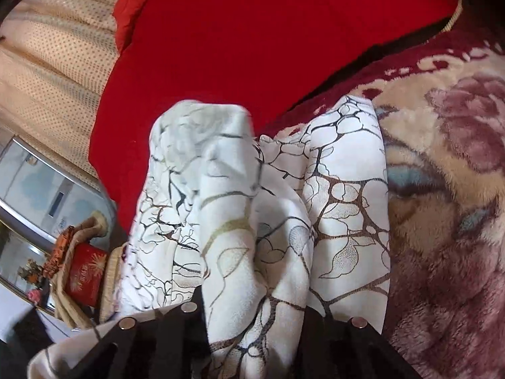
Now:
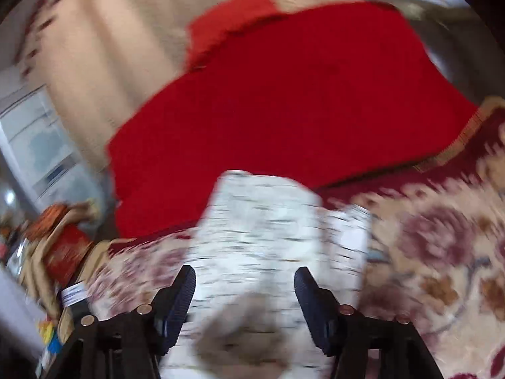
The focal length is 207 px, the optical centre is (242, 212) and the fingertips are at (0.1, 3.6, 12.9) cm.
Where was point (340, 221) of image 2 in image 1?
[329, 130]
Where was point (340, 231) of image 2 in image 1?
[328, 147]
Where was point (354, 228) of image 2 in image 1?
[353, 134]
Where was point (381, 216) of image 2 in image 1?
[397, 105]
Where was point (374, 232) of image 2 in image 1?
[393, 133]
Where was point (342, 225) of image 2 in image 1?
[333, 136]
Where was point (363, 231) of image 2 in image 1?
[371, 135]
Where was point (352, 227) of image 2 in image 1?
[349, 133]
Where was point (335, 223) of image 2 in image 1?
[320, 138]
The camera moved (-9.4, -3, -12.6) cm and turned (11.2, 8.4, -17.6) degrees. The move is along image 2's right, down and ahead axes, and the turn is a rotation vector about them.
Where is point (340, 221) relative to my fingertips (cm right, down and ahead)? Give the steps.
Match in image 1: (329, 130)
Lens distortion: too large to triangulate
Depth by eye ~ 29.0 cm
Right of the camera ~ 15.0 cm
Down from the camera ~ 1.4 cm
From the fingertips = (right, down, depth) - fingertips = (15.0, 1.4, 29.0) - (0.1, 3.6, 12.9) = (14.9, -2.2, 16.1) cm
Between the fingers? no
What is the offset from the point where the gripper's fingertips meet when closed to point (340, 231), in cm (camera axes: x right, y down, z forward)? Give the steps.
Match in image 1: (328, 147)
Lens distortion: too large to triangulate
Depth by eye ~ 27.7 cm
Right of the camera ~ 14.3 cm
Down from the camera ~ 2.7 cm
From the fingertips = (right, down, depth) - fingertips = (14.3, 2.7, 27.7) - (0.1, 3.6, 12.9) = (14.2, -0.9, 14.8) cm
Between the fingers? no
